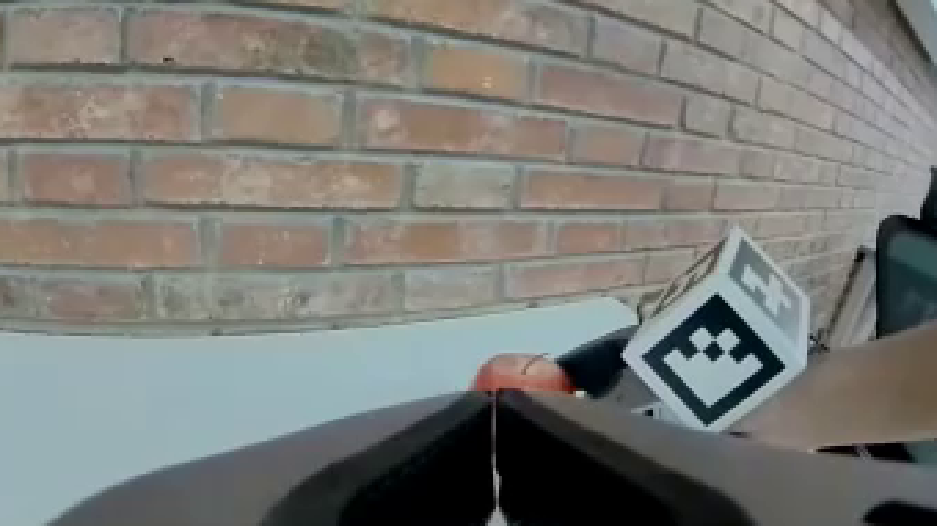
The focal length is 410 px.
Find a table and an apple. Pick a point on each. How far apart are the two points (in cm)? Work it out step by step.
Table: pixel (144, 384), depth ≈ 27.9 cm
Apple: pixel (522, 373), depth ≈ 28.0 cm
Difference across the image ≈ 32.2 cm
Depth difference = 28.0 − 27.9 = 0.1 cm
Straight-line distance = √(difference across the image² + depth difference²) = √(32.2² + 0.1²) = 32.2 cm
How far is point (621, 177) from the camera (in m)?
0.525
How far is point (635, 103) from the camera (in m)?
0.497
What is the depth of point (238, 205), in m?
0.340
